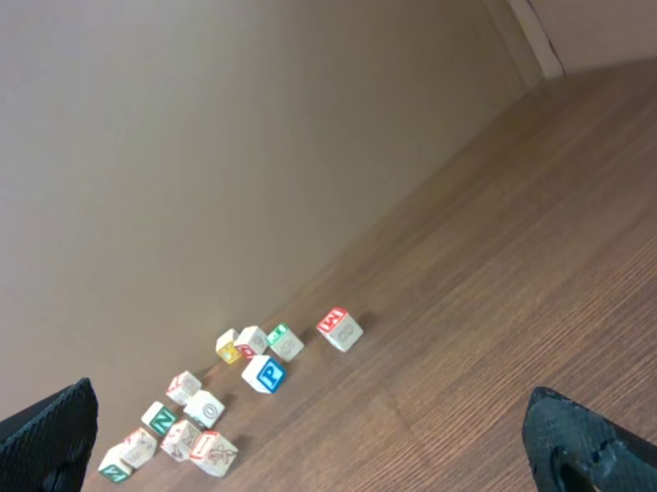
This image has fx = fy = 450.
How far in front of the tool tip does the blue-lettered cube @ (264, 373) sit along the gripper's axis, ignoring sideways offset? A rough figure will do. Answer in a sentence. The blue-lettered cube @ (264, 373) lies ahead of the gripper tips, along the gripper axis, by 12 inches.
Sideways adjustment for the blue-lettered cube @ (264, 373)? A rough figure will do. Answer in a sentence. Lining my fingers up with the blue-lettered cube @ (264, 373) takes a sideways move of 2 inches left.
